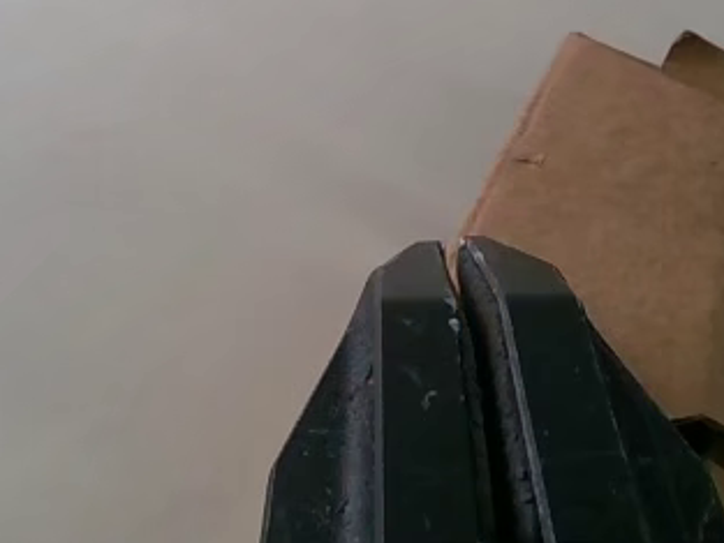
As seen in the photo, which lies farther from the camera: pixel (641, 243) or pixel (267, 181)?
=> Pixel (267, 181).
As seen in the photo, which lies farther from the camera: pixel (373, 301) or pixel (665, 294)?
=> Pixel (665, 294).
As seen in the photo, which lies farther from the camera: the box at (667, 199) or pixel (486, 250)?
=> The box at (667, 199).
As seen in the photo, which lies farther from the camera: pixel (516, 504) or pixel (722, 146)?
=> Pixel (722, 146).
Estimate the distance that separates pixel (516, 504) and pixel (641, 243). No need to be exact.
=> Roughly 6 cm in a straight line.
